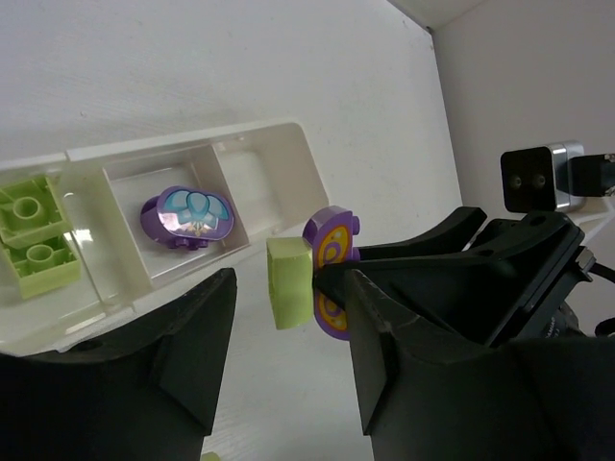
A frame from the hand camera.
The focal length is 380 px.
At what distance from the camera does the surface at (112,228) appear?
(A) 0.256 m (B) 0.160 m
(A)
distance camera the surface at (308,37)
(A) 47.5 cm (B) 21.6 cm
(A)
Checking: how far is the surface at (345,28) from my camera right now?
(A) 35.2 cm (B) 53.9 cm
(B)
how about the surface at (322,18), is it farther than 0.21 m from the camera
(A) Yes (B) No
(A)
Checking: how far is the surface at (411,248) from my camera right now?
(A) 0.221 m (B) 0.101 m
(A)
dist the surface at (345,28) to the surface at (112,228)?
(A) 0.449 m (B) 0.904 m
(A)
